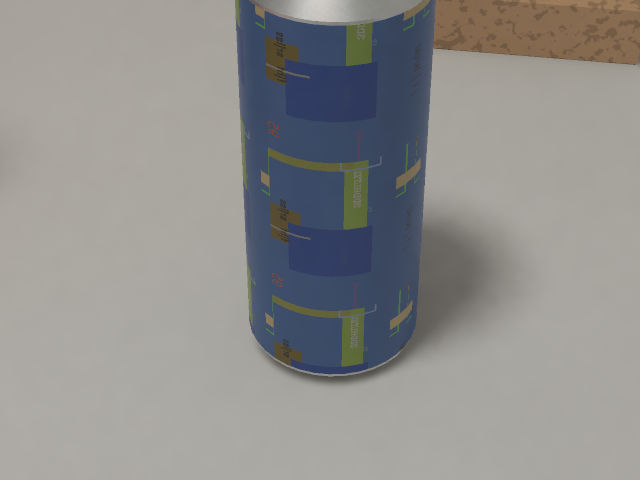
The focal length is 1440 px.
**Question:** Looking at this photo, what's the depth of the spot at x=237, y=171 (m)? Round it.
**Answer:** 0.52 meters

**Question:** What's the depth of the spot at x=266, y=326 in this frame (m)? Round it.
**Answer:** 0.44 meters

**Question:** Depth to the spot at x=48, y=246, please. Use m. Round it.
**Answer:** 0.49 meters

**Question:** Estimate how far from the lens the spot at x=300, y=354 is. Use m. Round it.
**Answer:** 0.43 meters

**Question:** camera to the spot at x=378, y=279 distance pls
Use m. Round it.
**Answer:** 0.41 meters

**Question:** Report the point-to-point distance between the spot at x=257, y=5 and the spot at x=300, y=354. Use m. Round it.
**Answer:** 0.12 meters

